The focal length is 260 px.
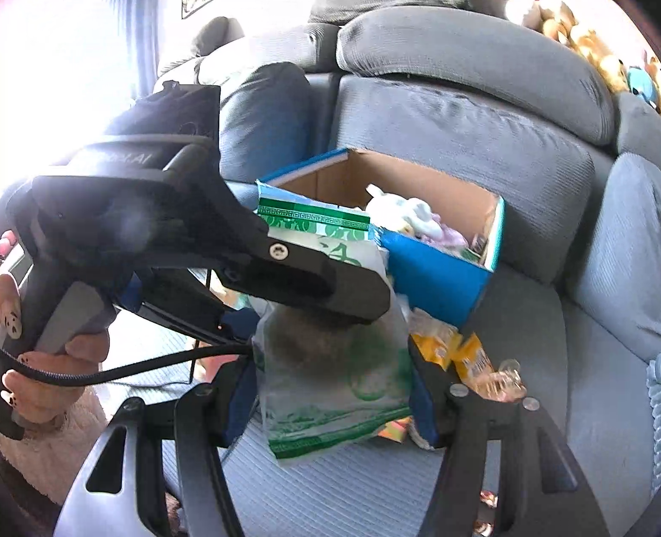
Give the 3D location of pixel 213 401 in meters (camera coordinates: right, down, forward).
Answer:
(-0.038, 0.042, 0.069)

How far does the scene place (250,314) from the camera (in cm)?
12.8

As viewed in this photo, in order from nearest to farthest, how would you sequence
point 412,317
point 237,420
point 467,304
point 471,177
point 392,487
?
1. point 237,420
2. point 392,487
3. point 467,304
4. point 412,317
5. point 471,177

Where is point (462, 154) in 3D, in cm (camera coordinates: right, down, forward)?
(22.7, -19.8, 37.8)

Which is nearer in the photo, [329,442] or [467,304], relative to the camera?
[329,442]

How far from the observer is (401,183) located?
0.46 metres

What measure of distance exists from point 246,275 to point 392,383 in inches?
2.52

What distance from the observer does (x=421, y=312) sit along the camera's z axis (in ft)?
0.93

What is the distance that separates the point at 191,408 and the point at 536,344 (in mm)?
430

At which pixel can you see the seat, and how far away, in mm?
(331, 496), 161 mm

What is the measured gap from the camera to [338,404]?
0.268ft

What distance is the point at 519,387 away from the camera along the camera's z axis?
0.20 metres

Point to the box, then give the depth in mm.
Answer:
(437, 275), 250 mm

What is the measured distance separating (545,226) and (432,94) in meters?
0.33

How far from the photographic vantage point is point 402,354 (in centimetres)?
9.3

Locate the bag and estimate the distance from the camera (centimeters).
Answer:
(331,377), 8.5 centimeters

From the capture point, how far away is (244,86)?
0.49 metres

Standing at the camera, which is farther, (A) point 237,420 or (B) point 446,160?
(B) point 446,160

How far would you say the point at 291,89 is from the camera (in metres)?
0.52

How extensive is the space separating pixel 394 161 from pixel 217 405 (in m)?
0.48
